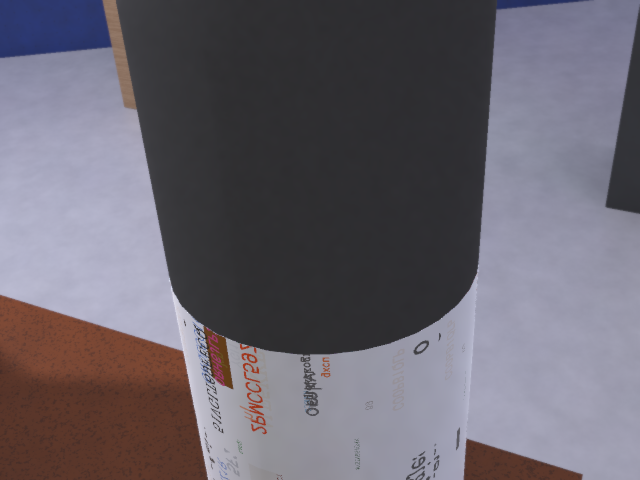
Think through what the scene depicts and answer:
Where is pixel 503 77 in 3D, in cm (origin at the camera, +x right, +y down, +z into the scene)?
(49.3, -43.6, 222.1)

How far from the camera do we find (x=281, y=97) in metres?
0.163

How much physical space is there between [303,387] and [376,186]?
0.060 m

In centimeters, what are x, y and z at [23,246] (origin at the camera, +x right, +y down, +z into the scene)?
(-59.8, 1.3, 166.8)

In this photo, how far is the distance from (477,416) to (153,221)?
81.7 centimetres

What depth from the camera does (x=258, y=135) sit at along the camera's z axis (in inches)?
6.64

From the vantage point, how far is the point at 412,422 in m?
0.223

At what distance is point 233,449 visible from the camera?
23.4cm

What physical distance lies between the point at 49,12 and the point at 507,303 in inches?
67.86

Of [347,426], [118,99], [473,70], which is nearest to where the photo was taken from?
[473,70]

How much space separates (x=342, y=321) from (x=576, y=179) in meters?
1.673

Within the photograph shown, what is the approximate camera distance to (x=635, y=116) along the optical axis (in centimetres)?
154.4

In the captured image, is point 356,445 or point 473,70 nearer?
point 473,70

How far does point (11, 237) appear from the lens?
1697 mm

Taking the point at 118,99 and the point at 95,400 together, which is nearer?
the point at 95,400

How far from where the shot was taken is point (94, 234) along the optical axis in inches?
66.56

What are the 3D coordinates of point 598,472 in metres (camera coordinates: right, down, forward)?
(0.382, 0.319, 1.135)

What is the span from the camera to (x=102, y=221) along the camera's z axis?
173.0cm

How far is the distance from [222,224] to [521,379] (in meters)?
1.174

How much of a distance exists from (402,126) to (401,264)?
0.035m

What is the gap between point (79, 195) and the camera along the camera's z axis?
182.3 centimetres

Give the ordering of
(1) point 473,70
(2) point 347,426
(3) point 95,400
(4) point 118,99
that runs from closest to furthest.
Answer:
(1) point 473,70 < (2) point 347,426 < (3) point 95,400 < (4) point 118,99
